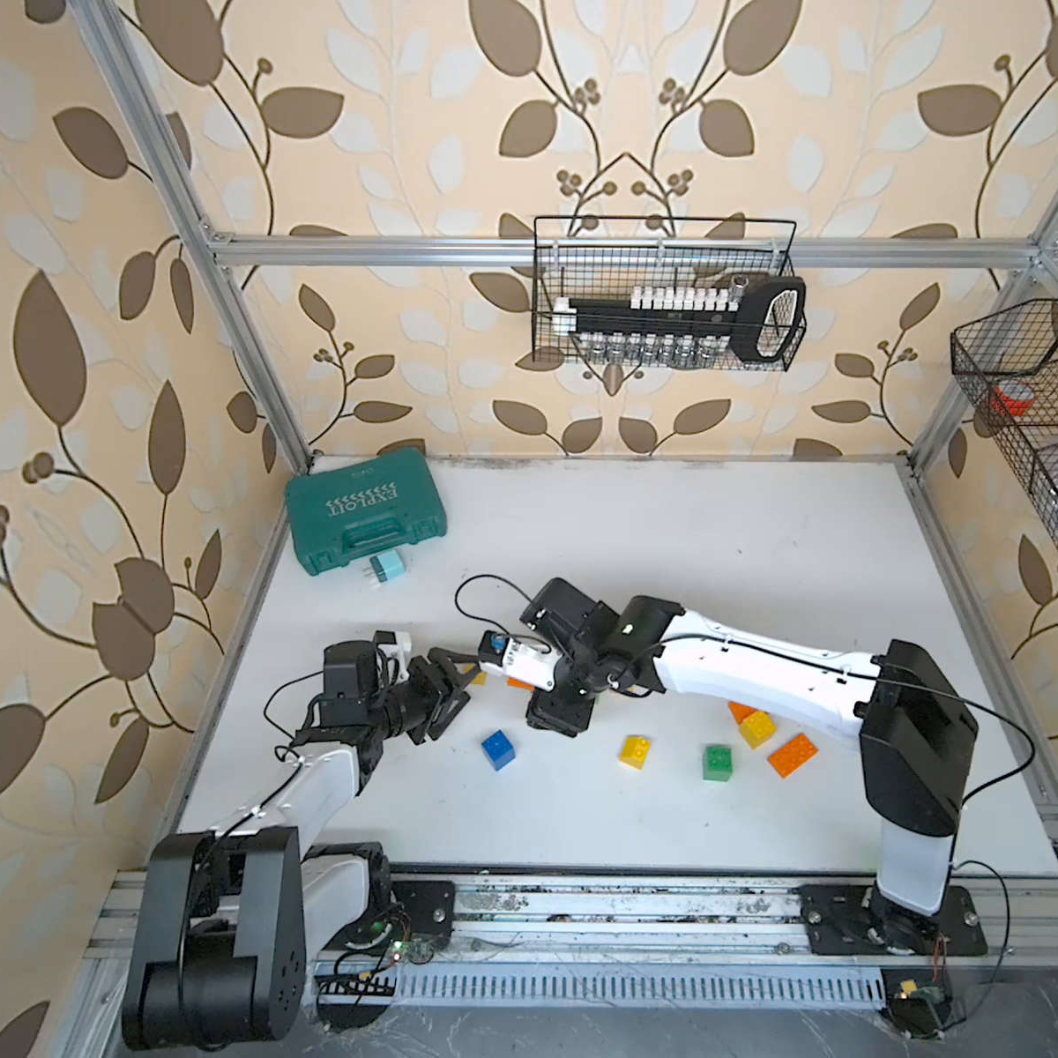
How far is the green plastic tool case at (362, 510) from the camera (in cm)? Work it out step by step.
True size ≈ 24.9 cm
Opposite edges: (289, 531), (435, 488)
Apparent size = √((435 - 289)² + (531 - 488)²) = 152 px
Focal length ≈ 650 px
Depth = focal length × true size / apparent size = 650 × 24.9 / 152 = 106.5 cm
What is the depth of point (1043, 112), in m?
0.811
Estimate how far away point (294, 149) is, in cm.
84.4
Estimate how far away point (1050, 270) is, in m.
0.903
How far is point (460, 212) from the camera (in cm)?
90.7
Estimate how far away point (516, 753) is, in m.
0.873
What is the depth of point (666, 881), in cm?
78.3
